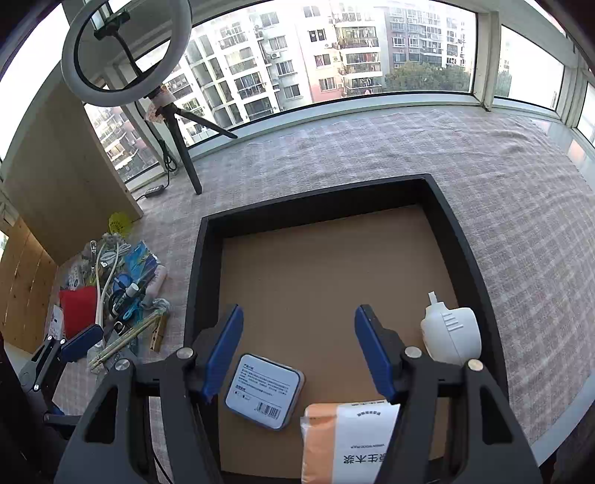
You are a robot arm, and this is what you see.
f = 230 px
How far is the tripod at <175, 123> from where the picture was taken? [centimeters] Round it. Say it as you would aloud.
Thirty-three centimetres.
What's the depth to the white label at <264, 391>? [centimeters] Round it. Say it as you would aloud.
Nineteen centimetres.
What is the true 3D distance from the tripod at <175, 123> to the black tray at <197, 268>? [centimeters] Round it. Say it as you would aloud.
Twenty-eight centimetres.
